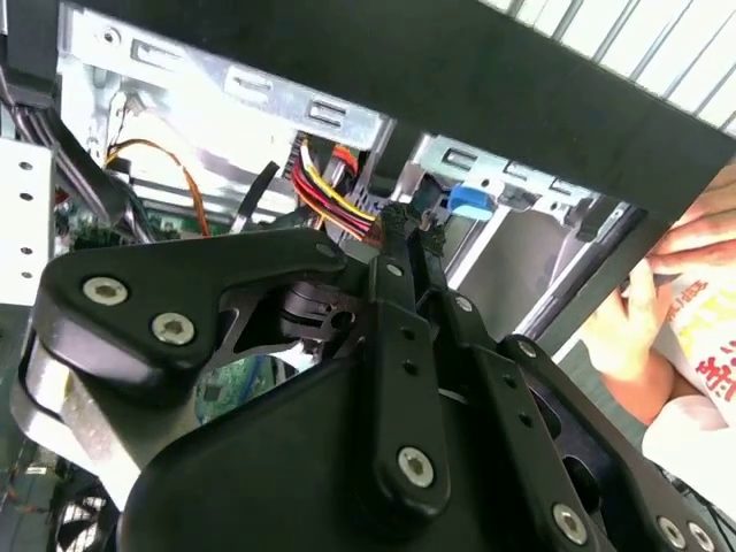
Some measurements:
**Tell me how far into the scene the spot at (114,41) sits, measured from the camera. Round it.**
4 inches.

**How much farther off is the spot at (414,35) than the spot at (444,491)? Round it.**
2 inches.

**Please compare the spot at (457,238) and the spot at (296,43) and say which is nearer to the camera.**
The spot at (296,43).

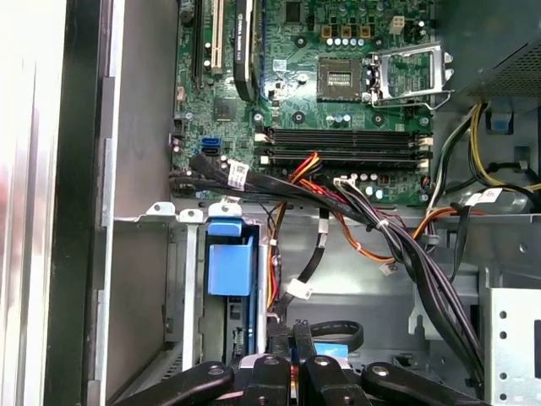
**Tell me how far into the scene the spot at (91,104) sits, measured from the camera. Round it.**
6 inches.

**Please compare the spot at (362,103) and the spot at (318,253) and say which is nearer to the camera.**
The spot at (318,253).

